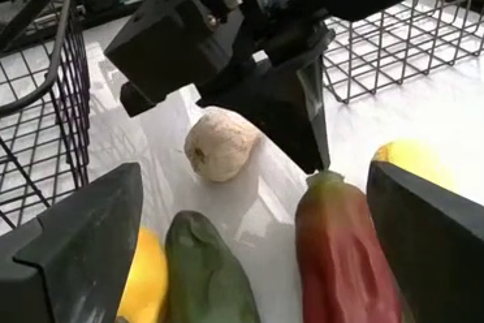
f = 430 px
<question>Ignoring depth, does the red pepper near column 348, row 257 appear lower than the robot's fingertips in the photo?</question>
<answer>yes</answer>
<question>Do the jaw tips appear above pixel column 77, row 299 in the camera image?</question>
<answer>yes</answer>
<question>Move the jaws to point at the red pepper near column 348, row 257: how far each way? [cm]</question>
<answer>5.2 right, 7.9 down</answer>
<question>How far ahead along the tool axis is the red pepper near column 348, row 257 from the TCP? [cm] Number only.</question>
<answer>6.7</answer>
